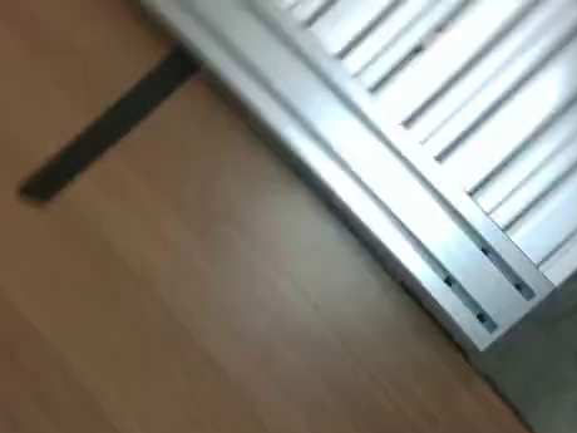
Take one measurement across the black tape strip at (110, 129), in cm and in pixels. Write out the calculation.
True span ≈ 2.3 cm
Edge pixels: (99, 116), (120, 140)
Span in the image = sqrt((120 - 99)^2 + (140 - 116)^2) = 32 px
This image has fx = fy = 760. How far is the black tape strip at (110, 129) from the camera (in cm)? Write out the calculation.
Distance = focal length * true span / span in the image = 760 * 2.3 / 32 = 54.6 cm
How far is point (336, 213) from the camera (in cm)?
53.2
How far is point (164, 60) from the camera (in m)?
0.55
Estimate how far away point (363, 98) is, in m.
0.48
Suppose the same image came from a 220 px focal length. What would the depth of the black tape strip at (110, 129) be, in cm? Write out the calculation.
Distance = focal length * true span / span in the image = 220 * 2.3 / 32 = 15.8 cm
